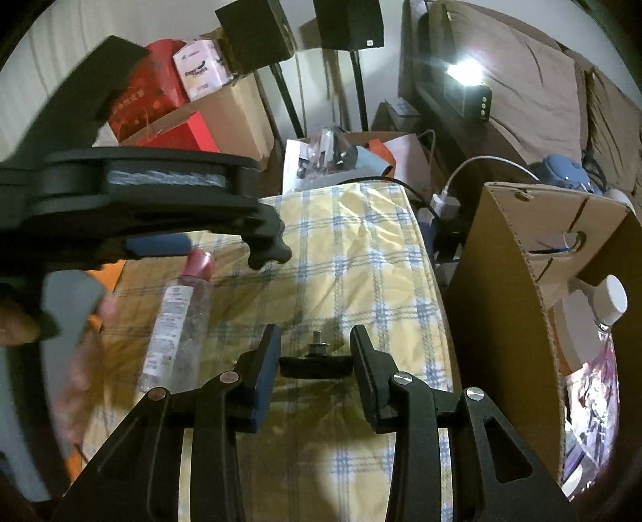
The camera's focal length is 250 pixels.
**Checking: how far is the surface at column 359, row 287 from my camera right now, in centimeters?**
17.2

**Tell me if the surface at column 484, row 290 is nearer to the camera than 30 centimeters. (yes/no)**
Yes

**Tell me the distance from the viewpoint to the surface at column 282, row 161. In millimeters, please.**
678

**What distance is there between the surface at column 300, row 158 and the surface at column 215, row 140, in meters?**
0.228

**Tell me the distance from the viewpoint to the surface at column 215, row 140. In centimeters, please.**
53.1

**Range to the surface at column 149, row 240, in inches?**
5.9

